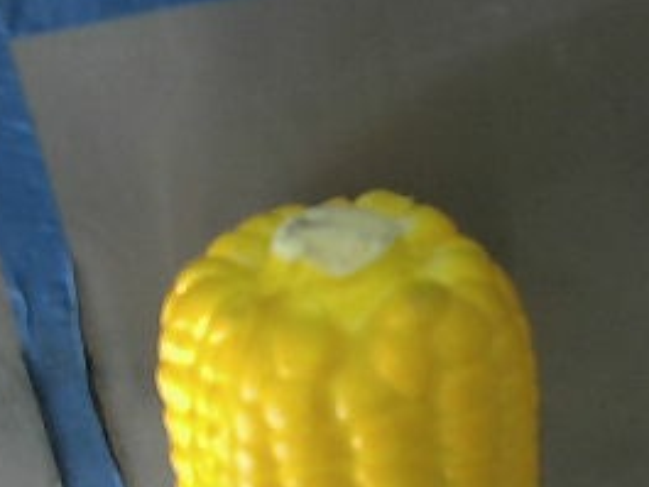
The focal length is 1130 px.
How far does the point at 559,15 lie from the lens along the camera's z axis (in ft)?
0.527

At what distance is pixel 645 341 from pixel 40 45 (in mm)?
104

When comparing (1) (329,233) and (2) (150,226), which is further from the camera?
(2) (150,226)

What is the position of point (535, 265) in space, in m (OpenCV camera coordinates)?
(0.033, 0.003, 0.176)

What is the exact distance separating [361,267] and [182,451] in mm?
35

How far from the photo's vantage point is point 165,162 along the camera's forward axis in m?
0.164

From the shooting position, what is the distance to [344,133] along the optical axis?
0.165 meters

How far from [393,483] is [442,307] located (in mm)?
22

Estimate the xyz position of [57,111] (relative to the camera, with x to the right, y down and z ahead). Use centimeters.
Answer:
(-3.6, -1.8, 15.9)

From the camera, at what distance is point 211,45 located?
158 millimetres

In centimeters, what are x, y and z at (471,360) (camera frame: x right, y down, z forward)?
(1.8, 1.4, 13.8)

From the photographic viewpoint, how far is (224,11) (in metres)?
0.156

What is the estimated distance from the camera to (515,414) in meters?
0.144

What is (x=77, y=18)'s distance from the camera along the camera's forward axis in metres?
0.155

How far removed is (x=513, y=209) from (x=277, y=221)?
3.9 cm

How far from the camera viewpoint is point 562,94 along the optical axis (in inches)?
6.51

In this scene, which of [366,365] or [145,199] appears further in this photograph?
[145,199]

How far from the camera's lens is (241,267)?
14.6 cm

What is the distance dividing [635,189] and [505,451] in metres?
0.052

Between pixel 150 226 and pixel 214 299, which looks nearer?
pixel 214 299

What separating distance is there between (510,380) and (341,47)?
5.2cm
